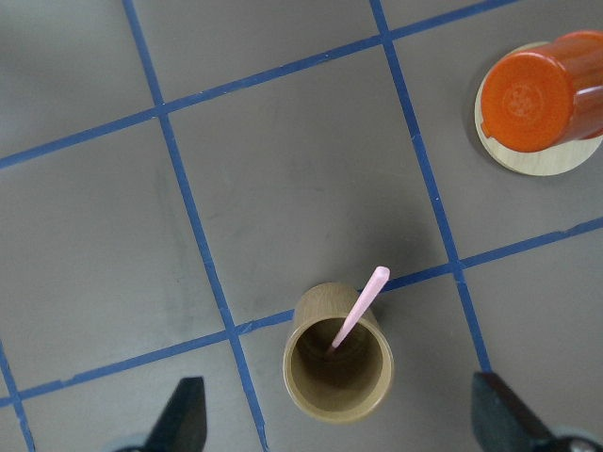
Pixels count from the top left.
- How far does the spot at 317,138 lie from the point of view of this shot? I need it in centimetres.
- About 44.1 centimetres.
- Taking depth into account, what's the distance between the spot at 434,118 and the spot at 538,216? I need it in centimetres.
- Roughly 14.2 centimetres.
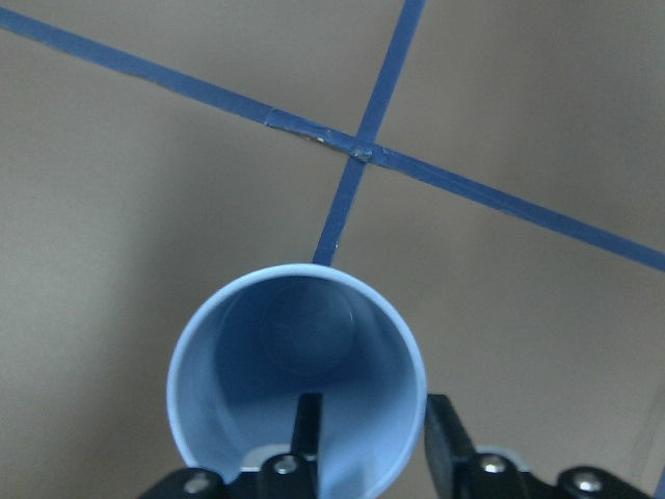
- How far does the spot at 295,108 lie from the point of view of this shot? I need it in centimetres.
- About 24.4 centimetres.
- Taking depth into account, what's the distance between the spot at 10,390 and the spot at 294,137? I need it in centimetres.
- Roughly 18.9 centimetres.
